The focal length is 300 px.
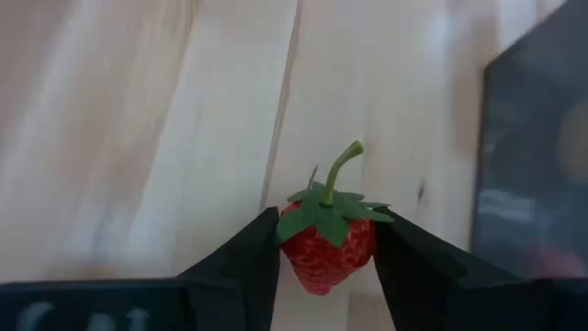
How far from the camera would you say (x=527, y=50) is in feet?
0.509

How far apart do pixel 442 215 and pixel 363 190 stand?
44 millimetres

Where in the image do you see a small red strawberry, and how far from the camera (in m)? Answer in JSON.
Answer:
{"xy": [327, 250], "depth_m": 0.089}

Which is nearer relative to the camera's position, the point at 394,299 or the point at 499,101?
the point at 394,299

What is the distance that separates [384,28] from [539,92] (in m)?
0.082

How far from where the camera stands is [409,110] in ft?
0.506

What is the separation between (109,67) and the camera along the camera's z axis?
116 mm

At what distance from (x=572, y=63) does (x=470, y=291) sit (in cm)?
13.5

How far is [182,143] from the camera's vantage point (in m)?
0.118

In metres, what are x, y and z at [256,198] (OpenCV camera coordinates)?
(-0.016, 0.012, 0.121)

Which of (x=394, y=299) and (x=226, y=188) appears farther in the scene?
(x=226, y=188)

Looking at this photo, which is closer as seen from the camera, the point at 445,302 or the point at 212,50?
the point at 445,302

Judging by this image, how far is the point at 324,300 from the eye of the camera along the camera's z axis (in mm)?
119

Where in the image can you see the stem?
(333, 176)

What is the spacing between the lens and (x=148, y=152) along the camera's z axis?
0.113 meters

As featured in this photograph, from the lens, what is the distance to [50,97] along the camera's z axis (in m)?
0.108

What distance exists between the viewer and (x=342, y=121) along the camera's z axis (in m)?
0.141

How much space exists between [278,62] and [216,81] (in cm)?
3.1

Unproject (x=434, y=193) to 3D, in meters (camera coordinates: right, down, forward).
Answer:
(0.068, 0.012, 0.146)
